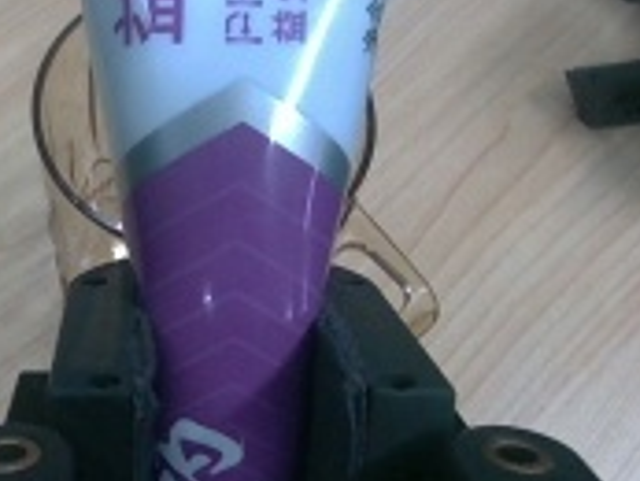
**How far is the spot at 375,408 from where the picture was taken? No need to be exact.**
About 8 cm

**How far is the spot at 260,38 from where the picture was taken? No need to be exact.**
About 8 cm

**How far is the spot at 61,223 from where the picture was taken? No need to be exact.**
About 18 cm

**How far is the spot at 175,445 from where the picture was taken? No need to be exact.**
About 8 cm

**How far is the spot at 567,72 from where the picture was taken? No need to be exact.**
About 33 cm

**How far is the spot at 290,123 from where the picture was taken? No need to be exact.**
About 8 cm

